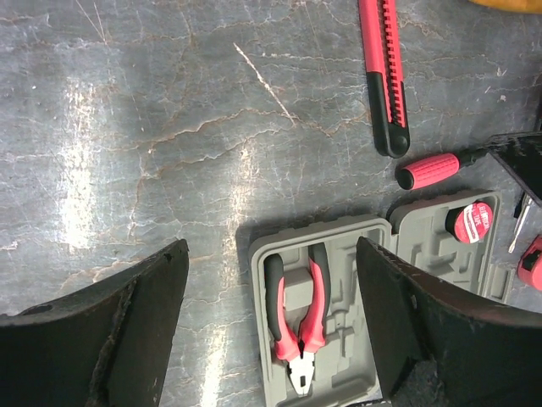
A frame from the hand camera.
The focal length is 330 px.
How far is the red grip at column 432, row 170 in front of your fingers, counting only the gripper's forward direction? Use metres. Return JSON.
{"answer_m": 0.119}
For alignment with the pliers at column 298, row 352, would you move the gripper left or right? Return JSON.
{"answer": "right"}
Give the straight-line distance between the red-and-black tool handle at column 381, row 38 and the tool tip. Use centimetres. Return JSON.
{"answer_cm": 17.7}
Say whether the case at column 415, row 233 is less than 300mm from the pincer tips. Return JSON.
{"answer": true}
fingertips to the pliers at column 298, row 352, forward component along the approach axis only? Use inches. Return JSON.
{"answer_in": 0.3}
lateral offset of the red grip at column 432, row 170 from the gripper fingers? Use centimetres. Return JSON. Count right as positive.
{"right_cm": 13.3}
